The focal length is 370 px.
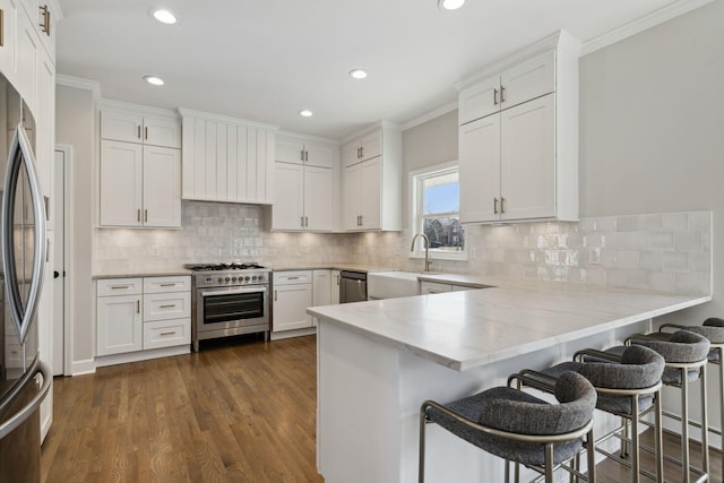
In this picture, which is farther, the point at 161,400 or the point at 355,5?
the point at 161,400

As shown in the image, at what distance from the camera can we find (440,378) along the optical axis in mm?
1395

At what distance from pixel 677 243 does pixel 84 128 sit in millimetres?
4613

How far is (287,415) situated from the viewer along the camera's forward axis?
2557 millimetres

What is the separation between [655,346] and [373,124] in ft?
12.4

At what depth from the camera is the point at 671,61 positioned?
2311 millimetres

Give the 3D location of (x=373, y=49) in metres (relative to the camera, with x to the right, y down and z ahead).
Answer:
(0.09, -1.45, 2.80)

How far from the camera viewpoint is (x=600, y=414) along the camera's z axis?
79.5 inches

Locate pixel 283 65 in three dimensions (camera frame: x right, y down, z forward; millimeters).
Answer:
(-647, -1452, 3059)

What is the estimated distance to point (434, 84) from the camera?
3432mm

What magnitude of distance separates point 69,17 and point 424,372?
3066 mm

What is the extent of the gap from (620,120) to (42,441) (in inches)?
165

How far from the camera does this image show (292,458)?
6.75 feet

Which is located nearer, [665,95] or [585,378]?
[585,378]

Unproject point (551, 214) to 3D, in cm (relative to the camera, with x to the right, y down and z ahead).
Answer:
(136, -19, 266)

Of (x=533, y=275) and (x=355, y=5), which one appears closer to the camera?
(x=355, y=5)

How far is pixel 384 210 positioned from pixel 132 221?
109 inches

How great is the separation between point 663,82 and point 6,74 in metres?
3.31

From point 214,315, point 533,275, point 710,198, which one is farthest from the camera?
point 214,315

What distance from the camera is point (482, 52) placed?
9.28 feet

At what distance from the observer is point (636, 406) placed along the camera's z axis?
4.06 ft

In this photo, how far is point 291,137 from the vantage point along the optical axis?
197 inches

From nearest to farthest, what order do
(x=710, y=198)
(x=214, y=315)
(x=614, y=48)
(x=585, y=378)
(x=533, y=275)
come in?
(x=585, y=378) → (x=710, y=198) → (x=614, y=48) → (x=533, y=275) → (x=214, y=315)
